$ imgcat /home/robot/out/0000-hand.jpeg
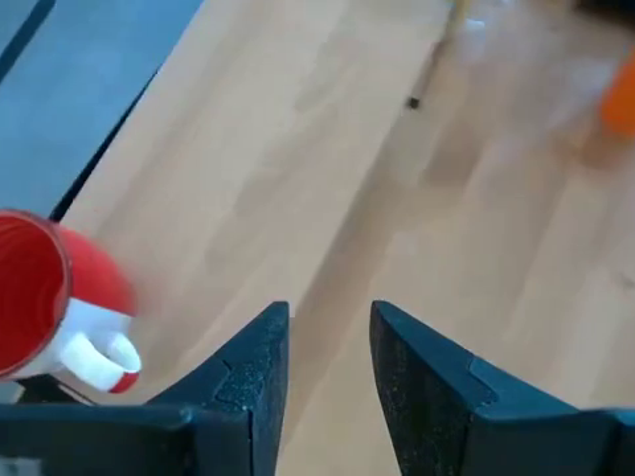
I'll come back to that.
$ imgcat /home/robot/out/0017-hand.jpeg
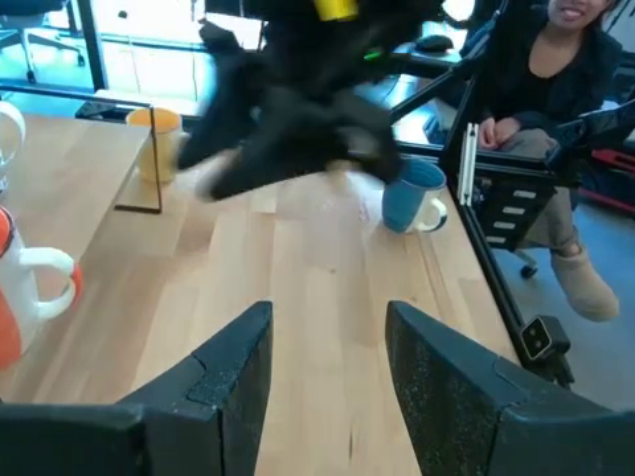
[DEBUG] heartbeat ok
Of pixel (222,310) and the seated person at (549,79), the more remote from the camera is the seated person at (549,79).
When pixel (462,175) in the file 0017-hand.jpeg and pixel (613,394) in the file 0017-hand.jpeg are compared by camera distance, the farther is pixel (613,394) in the file 0017-hand.jpeg.
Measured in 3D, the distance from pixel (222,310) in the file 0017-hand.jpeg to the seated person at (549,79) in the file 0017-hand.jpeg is 1.262 metres.
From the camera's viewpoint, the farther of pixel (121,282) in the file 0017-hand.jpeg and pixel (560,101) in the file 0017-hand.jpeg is pixel (560,101) in the file 0017-hand.jpeg.
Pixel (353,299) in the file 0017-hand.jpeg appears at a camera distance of 0.593 metres.
